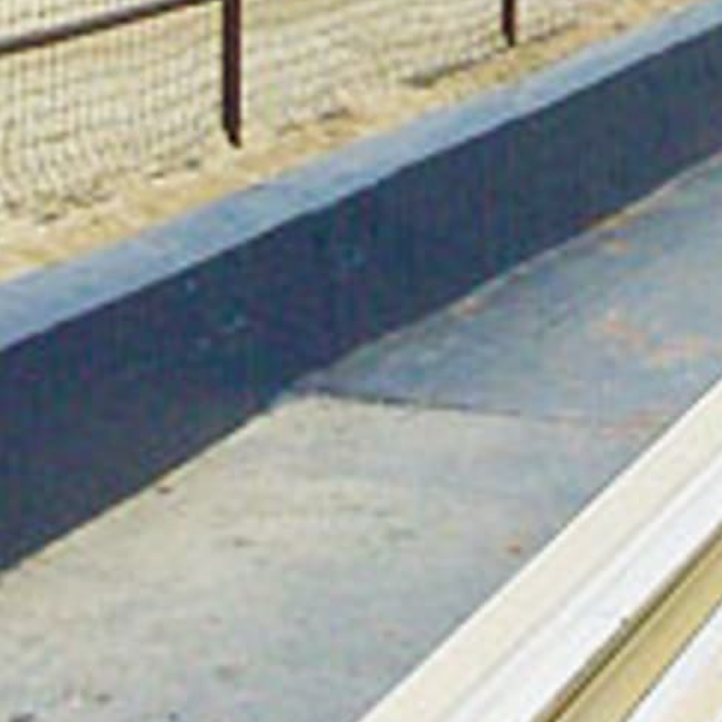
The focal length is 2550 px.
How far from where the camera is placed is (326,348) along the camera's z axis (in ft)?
16.7

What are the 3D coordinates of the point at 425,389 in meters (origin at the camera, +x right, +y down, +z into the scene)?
(0.13, 0.06, 5.05)

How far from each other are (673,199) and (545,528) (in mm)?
2768

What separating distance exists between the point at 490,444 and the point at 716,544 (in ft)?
9.58

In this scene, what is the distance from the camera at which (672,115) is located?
7.10m

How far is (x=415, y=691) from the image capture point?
2.02m

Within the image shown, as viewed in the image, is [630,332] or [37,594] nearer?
[37,594]

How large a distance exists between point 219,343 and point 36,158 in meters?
1.93

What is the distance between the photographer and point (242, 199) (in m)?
4.95

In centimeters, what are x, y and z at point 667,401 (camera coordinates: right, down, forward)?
(61, 8, 505)

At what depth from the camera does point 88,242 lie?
205 inches

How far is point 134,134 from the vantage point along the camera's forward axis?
6720 mm

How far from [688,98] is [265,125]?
4.42 ft

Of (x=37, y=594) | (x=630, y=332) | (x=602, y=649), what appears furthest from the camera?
(x=630, y=332)

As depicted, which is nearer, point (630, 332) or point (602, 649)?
point (602, 649)

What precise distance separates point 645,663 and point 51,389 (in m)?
2.29

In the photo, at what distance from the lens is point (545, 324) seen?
18.3 ft

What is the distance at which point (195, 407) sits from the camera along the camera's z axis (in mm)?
4549

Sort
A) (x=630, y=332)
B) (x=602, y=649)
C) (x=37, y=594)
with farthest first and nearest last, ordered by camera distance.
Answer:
(x=630, y=332) > (x=37, y=594) > (x=602, y=649)

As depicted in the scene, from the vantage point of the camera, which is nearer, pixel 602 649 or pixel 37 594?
pixel 602 649

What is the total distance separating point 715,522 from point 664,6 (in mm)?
7102

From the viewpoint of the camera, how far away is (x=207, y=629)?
3840 mm

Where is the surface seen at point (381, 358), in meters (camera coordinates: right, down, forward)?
(0.04, 0.00, 5.21)
